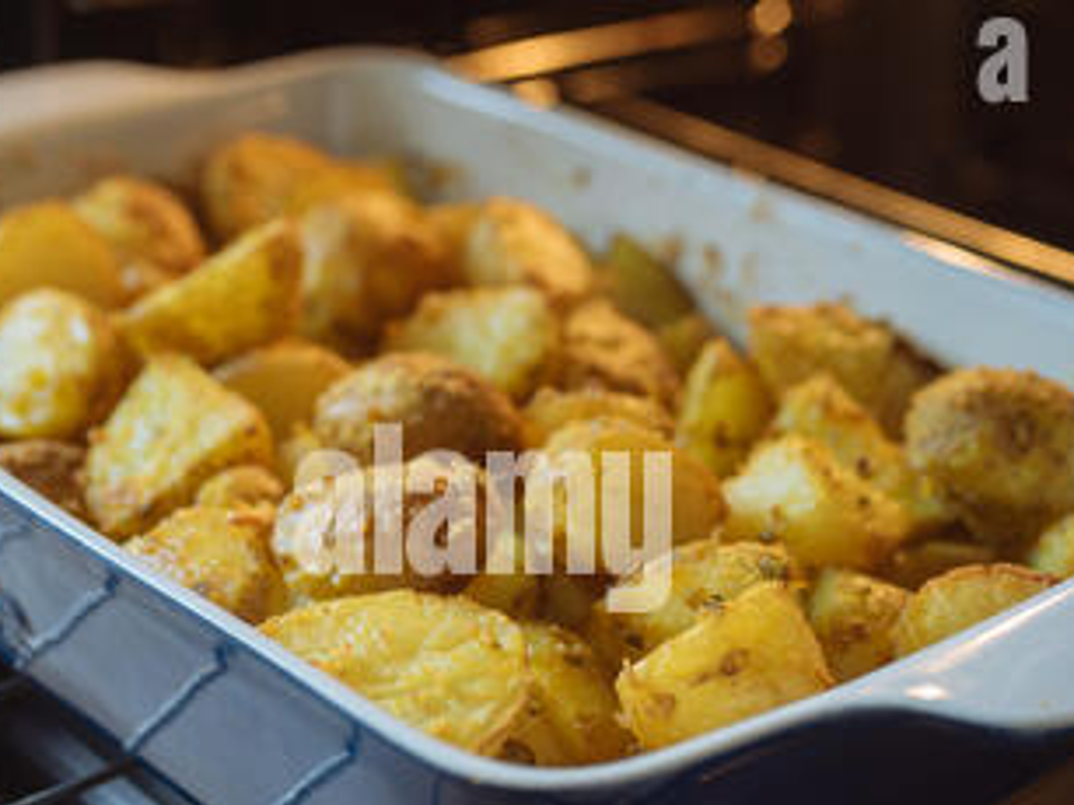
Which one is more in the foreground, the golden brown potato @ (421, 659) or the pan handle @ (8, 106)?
the golden brown potato
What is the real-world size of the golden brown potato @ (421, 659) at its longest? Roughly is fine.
0.06 m
